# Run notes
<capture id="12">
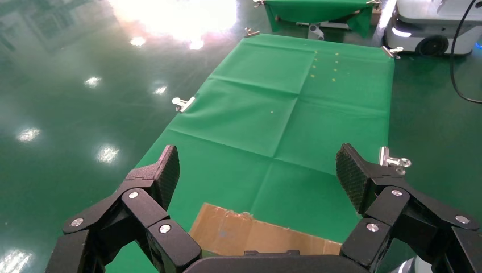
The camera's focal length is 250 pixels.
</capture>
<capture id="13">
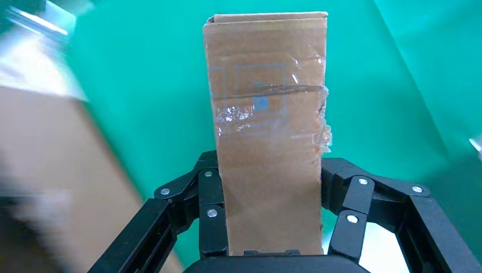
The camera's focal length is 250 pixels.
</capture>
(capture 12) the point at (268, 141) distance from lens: 26 inches
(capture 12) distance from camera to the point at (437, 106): 34 inches
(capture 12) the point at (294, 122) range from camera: 28 inches
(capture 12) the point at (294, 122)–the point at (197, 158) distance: 12 inches
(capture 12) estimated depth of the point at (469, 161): 27 inches
